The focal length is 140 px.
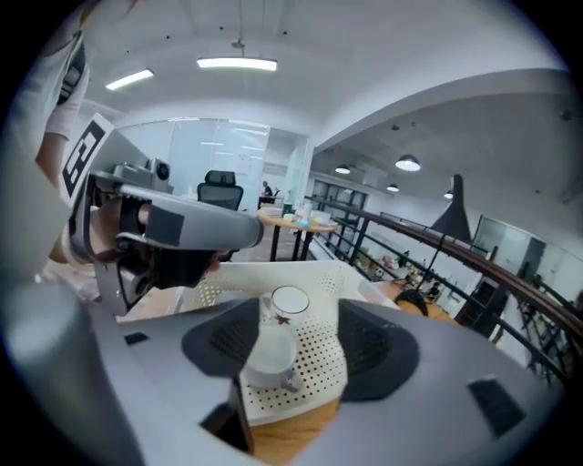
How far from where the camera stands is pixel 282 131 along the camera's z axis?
2.616 meters

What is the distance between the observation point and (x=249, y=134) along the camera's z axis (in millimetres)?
2425

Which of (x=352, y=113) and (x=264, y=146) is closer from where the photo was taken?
(x=352, y=113)

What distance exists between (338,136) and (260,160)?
163.3 centimetres

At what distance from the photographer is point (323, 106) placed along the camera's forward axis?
2416 millimetres

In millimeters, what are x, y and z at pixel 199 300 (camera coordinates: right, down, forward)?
(-194, 135, 219)

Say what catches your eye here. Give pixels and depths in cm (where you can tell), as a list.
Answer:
- red star [283,319]: 23.4 cm
- handle [292,381]

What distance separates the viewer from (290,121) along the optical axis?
2479 millimetres

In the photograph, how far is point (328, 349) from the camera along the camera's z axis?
24.4cm

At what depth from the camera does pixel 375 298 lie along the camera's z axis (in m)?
0.243

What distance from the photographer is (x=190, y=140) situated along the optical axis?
2153 millimetres

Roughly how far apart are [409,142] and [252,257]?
15.746 ft

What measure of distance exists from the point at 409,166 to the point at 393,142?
161.0 centimetres

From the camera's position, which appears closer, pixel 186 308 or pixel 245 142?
pixel 186 308

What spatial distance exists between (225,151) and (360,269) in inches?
126.31

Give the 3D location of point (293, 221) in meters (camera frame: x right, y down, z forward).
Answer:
(-0.045, -0.102, 1.326)

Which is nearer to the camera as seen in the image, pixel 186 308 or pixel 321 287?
pixel 186 308

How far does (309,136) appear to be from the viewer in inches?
105.28
